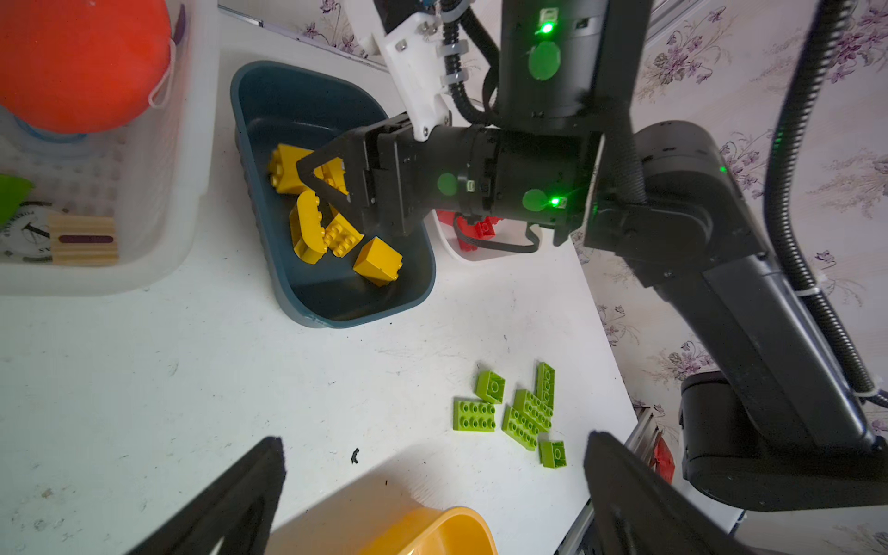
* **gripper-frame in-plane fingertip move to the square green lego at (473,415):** 0.043m right, then 0.235m down
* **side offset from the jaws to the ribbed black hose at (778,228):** 0.169m right
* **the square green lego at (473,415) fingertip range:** 0.319m
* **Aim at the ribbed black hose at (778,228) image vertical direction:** up
